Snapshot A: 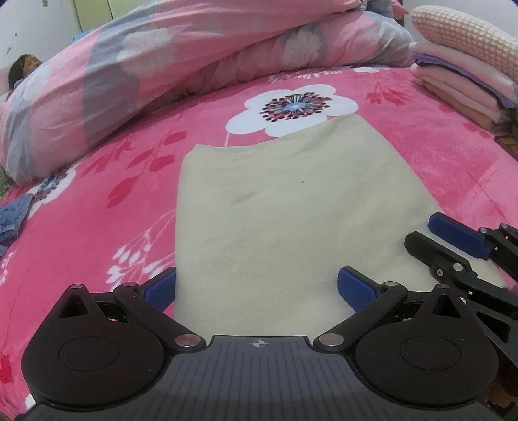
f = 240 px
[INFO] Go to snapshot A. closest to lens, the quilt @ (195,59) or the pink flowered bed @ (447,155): the pink flowered bed
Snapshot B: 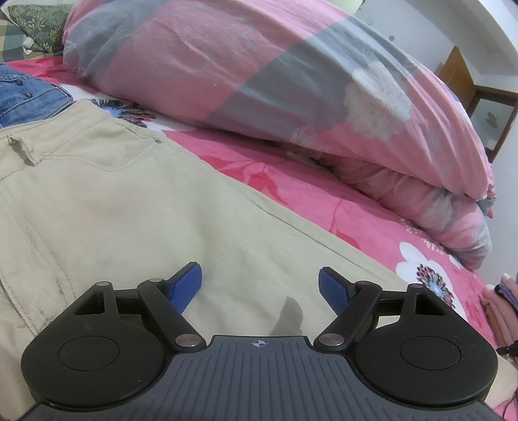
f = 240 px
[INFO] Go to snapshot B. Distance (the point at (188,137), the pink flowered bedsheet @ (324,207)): 217 mm
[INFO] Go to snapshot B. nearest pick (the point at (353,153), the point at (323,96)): the point at (323,96)
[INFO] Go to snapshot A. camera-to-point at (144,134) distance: 470 mm
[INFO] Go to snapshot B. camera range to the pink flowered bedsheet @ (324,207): 347 mm
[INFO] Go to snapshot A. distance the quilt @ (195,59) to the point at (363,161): 457 mm
